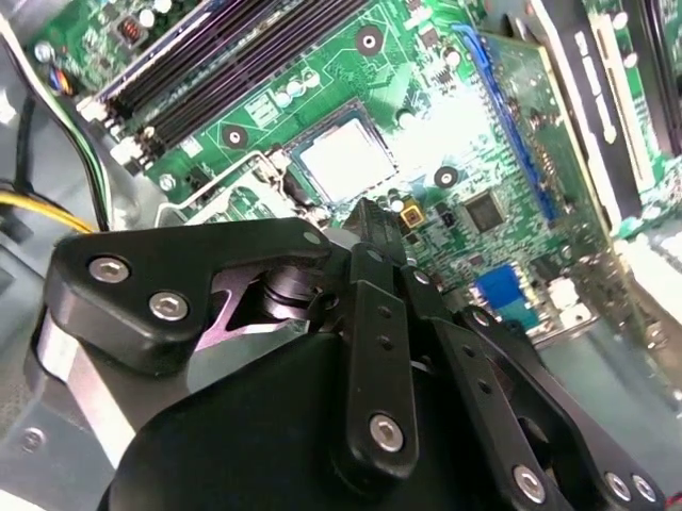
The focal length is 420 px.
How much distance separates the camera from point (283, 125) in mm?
199

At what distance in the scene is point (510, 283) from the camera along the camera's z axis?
23.3cm

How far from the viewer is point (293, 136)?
0.661ft

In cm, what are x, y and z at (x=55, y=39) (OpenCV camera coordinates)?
(-12.1, -9.1, 17.7)

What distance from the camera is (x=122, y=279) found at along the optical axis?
2.83 inches

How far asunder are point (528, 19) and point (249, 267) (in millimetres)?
109

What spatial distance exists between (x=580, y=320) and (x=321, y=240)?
0.167 meters

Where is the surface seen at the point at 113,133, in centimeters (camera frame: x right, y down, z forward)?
(-9.9, -5.2, 18.3)

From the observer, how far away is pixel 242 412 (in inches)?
2.51

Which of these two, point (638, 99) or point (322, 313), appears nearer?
point (322, 313)

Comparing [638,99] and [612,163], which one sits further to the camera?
[638,99]

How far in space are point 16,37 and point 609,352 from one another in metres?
0.298

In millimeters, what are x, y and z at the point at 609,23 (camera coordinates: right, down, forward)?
(108, -92, 168)

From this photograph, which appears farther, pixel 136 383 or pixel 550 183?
pixel 550 183

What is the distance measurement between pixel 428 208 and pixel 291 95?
0.091 m

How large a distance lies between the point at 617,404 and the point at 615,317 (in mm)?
42

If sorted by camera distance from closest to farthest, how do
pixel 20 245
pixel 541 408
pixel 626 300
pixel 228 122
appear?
pixel 541 408 → pixel 626 300 → pixel 228 122 → pixel 20 245

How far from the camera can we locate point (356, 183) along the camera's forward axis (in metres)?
0.209

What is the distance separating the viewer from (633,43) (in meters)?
0.170

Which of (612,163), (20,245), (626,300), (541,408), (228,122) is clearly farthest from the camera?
(20,245)

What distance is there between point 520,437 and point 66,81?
20.7 cm

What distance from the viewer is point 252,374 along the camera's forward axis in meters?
0.071

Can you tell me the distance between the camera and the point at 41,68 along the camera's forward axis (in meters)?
0.180
